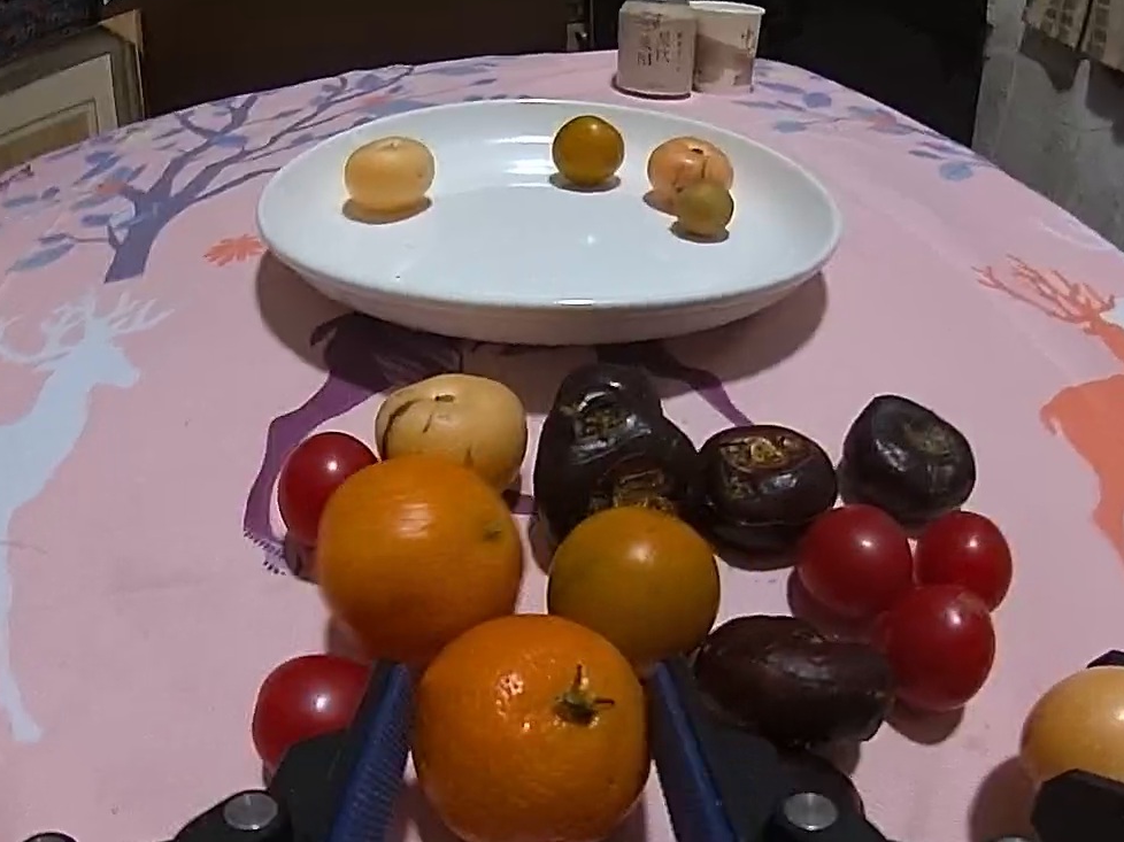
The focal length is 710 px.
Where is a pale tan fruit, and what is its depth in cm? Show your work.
Position in the image: (449, 430)
Edges: (383, 402), (525, 446)
Size in the image = √((525 - 383)² + (446 - 402)²) = 149 px
Real size ≈ 4.0 cm
Depth = focal length × real size / size in the image = 710 × 4.0 / 149 = 19.1 cm
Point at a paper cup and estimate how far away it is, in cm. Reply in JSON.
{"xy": [725, 45], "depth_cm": 50.0}
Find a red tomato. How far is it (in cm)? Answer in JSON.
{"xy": [309, 709], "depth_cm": 12.9}
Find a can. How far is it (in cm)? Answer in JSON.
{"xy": [654, 45], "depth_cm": 48.6}
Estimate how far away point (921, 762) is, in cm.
14.0
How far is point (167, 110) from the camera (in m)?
1.085
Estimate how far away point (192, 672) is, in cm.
15.9
